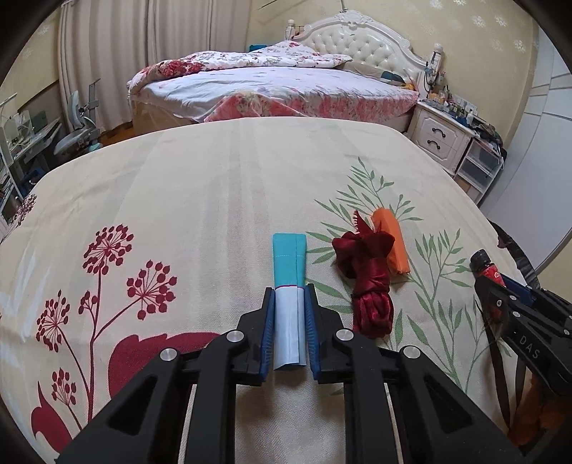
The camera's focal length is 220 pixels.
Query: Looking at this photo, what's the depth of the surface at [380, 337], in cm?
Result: 11.1 cm.
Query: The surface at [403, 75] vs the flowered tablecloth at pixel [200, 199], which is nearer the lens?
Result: The flowered tablecloth at pixel [200, 199].
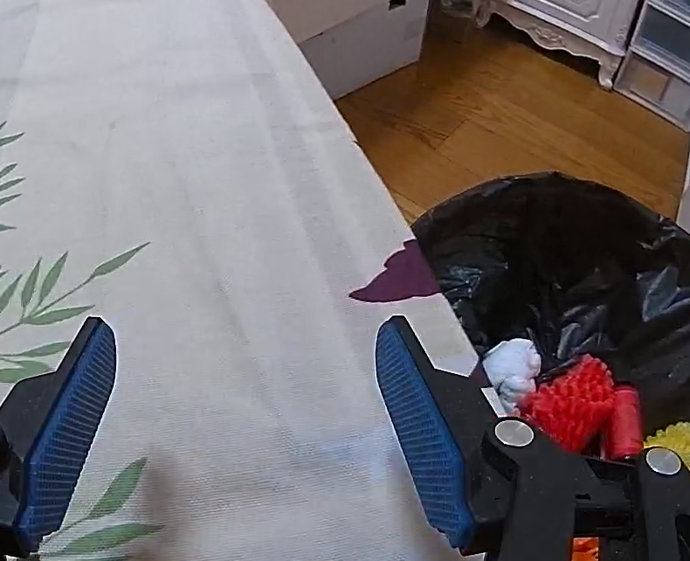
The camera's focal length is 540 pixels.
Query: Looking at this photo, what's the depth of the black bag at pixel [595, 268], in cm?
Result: 35.9 cm.
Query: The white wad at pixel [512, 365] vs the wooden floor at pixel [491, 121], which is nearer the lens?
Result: The white wad.
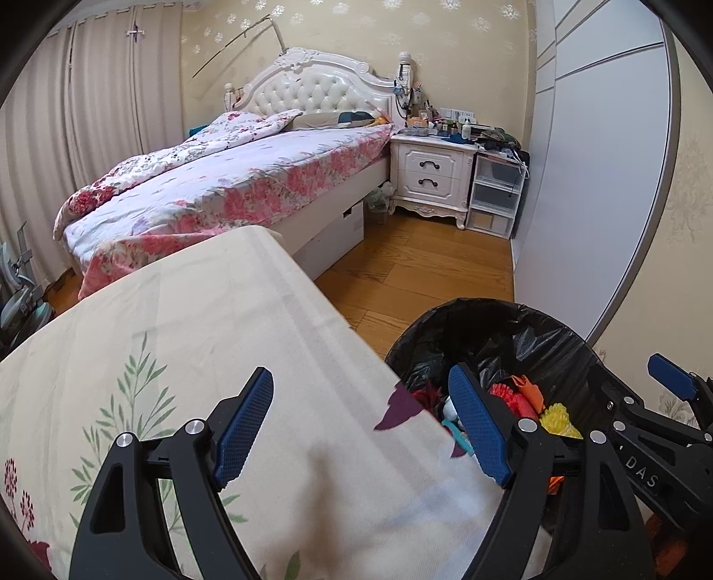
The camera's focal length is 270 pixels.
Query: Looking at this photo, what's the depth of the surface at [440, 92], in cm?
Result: 149.2 cm.
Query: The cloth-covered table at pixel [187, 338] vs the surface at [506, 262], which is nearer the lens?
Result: The cloth-covered table at pixel [187, 338].
